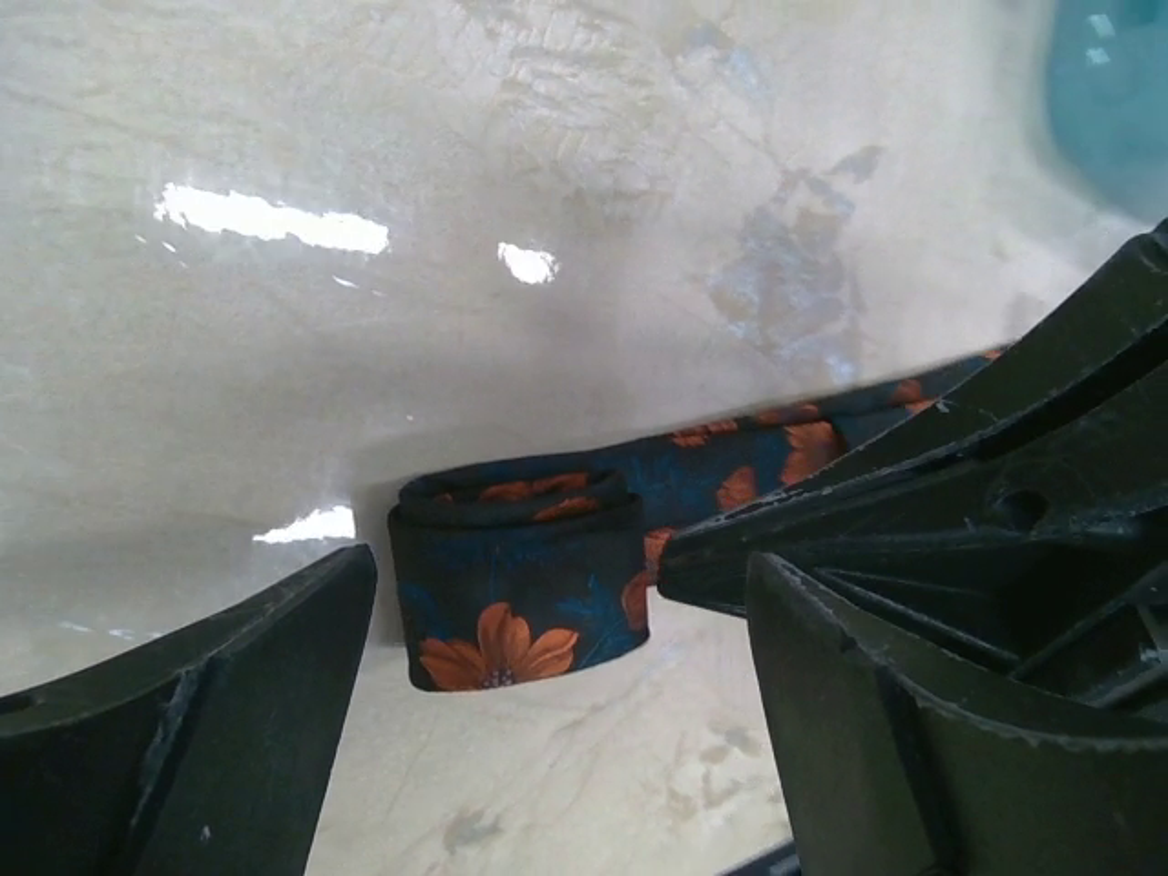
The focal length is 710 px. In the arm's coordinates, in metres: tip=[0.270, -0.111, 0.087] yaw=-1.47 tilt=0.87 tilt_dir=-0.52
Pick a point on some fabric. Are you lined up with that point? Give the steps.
Fabric: at (524, 557)
Spot straight below the gripper: (457, 510)
Error right in the picture ≈ 0.015 m
Error up in the picture ≈ -0.013 m
Picture right, in the arm's axes = (cos(yaw), sin(yaw)) = (cos(-1.47), sin(-1.47)) = (0.101, -0.995)
Picture up, in the arm's axes = (-sin(yaw), cos(yaw)) = (0.995, 0.101)
Move = error right × picture right + error up × picture up = 0.015 × (0.101, -0.995) + (-0.013) × (0.995, 0.101) = (-0.011, -0.016) m
Target = tip + move = (0.270, -0.111) + (-0.011, -0.016) = (0.259, -0.127) m
Length of the move = √((-0.011)² + (-0.016)²) = 0.019 m
Lined up (within 0.02 m)? 0.019 < 0.02, so yes
